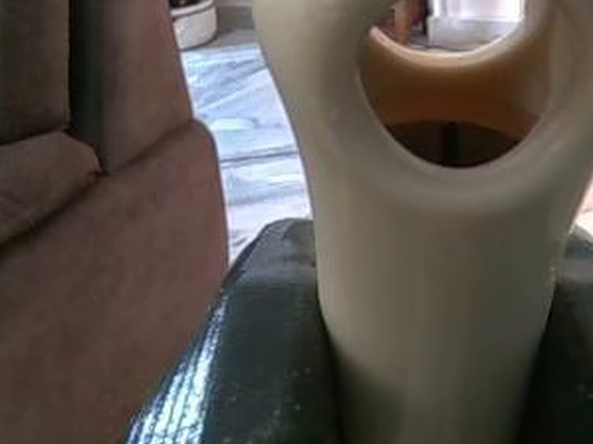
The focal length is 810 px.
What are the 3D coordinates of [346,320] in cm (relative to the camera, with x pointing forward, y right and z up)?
(7.0, 0.4, -0.8)

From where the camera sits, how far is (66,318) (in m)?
0.93

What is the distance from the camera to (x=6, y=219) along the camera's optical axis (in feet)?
2.80

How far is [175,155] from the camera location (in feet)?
3.46

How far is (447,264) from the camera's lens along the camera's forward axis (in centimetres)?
6.1

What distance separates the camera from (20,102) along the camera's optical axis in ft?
2.95

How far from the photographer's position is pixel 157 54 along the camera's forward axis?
101.4 centimetres

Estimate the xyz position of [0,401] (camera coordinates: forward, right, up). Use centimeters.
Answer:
(87.9, -30.9, -18.8)

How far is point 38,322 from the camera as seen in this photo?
89.7 centimetres

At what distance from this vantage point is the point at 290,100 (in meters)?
0.07

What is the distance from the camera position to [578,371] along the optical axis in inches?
2.69

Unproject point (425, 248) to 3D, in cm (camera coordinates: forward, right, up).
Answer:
(6.0, 1.0, -0.2)

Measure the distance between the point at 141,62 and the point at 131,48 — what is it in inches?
0.85
